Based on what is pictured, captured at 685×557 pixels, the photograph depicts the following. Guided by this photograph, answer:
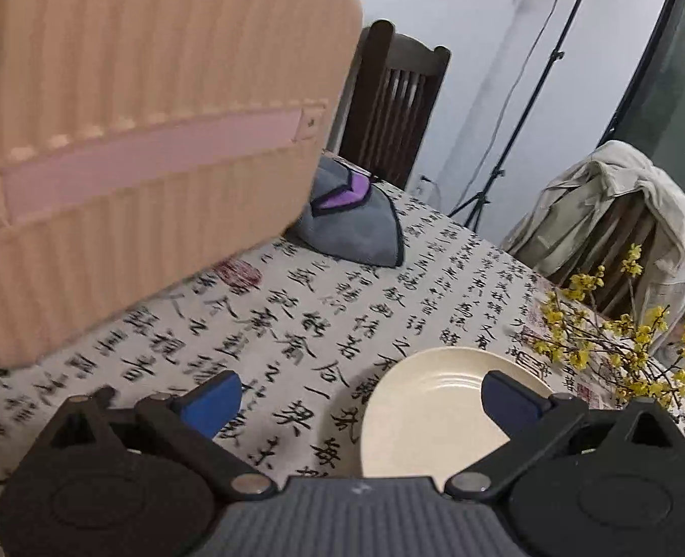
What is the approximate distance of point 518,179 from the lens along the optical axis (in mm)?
1485

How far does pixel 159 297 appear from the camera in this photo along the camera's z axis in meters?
0.266

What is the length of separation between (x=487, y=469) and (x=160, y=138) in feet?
0.668

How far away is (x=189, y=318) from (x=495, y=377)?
0.721ft

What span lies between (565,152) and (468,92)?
51.9cm

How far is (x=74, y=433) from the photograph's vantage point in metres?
0.073

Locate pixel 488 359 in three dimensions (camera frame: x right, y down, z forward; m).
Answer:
(0.120, 0.067, 0.291)

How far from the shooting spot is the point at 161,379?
0.219m

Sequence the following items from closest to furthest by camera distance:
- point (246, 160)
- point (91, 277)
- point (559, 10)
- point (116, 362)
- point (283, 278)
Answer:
1. point (91, 277)
2. point (116, 362)
3. point (246, 160)
4. point (283, 278)
5. point (559, 10)

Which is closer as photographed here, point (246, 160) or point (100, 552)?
point (100, 552)

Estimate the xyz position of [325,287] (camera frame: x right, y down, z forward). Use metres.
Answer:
(-0.015, 0.008, 0.339)

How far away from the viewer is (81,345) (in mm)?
210

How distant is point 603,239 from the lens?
3.070 ft

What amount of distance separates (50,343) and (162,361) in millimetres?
80

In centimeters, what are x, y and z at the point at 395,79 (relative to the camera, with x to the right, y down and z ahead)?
(10.7, -42.0, 71.2)

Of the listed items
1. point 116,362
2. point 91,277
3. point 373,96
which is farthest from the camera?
point 373,96

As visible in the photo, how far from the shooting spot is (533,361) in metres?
0.349

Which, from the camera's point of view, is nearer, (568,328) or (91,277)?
(91,277)

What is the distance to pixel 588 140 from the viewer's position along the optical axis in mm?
1345

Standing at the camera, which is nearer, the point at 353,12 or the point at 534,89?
the point at 353,12

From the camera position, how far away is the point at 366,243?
15.26 inches

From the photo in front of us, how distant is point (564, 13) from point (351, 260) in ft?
4.931

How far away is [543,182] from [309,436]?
1.630 metres
